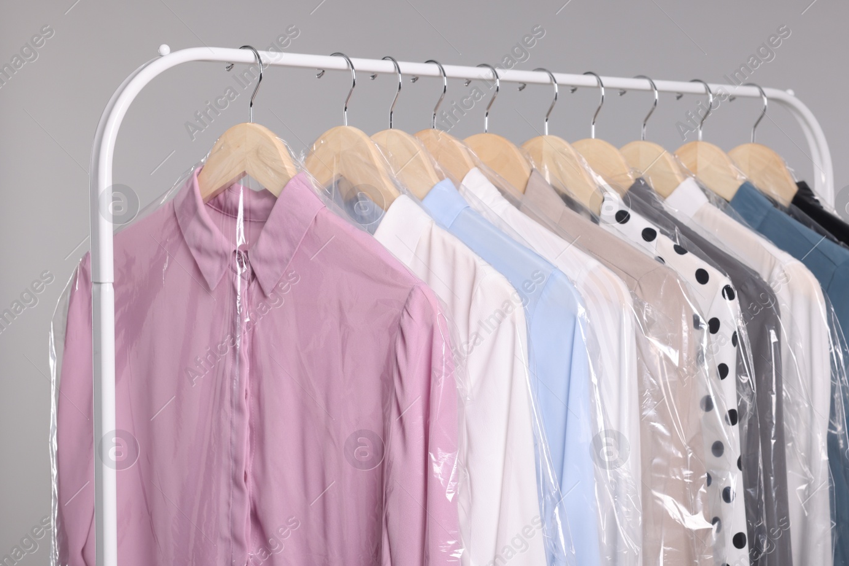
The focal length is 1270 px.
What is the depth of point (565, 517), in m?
1.182
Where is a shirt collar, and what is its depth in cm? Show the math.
Location: (269, 240)
Opposite edges: (182, 232), (312, 221)
Apparent span = √((312 - 182)² + (232 - 221)²) = 130 px
Actual span ≈ 12.5 cm
Depth = focal length · actual span / apparent span = 1270 · 12.5 / 130 = 122.1 cm
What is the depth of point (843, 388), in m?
1.341
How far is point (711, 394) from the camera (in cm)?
127.1
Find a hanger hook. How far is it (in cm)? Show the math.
Location: (259, 75)
Opposite edges: (250, 45), (251, 122)
Apparent span = √((251 - 250)² + (122 - 45)²) = 77 px
Actual span ≈ 7.6 cm
Depth = focal length · actual span / apparent span = 1270 · 7.6 / 77 = 125.4 cm
